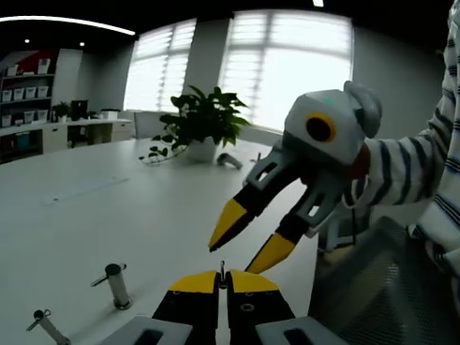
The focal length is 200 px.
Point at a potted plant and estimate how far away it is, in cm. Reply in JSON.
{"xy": [207, 121], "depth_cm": 84.2}
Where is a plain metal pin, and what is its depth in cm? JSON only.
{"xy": [113, 271], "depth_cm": 17.9}
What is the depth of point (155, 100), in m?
3.31
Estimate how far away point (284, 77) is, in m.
2.17
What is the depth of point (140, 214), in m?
0.42
